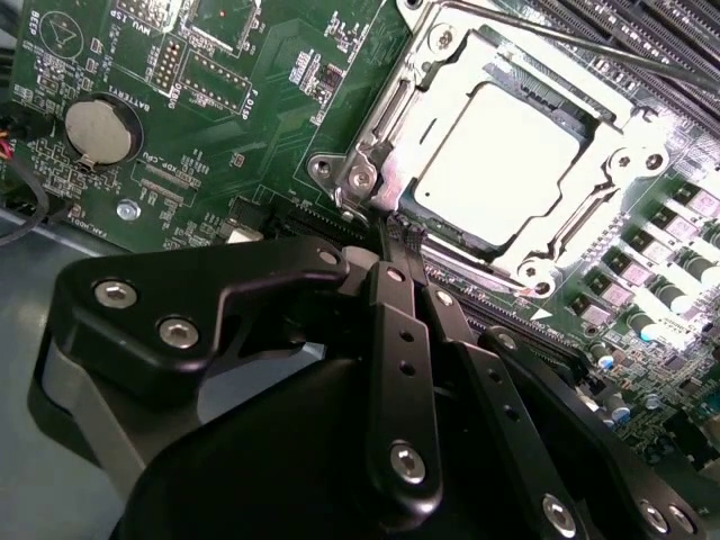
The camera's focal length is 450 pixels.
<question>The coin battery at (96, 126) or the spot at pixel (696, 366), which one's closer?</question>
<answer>the coin battery at (96, 126)</answer>
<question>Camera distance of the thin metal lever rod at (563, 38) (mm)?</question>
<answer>approx. 126 mm</answer>
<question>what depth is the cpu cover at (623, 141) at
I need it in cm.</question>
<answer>approx. 13.9 cm</answer>
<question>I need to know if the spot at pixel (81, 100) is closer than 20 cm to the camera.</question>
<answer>yes</answer>
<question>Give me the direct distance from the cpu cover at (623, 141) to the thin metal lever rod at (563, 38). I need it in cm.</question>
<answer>approx. 3.8 cm</answer>
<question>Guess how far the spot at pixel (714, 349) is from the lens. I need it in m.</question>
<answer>approx. 0.183 m</answer>
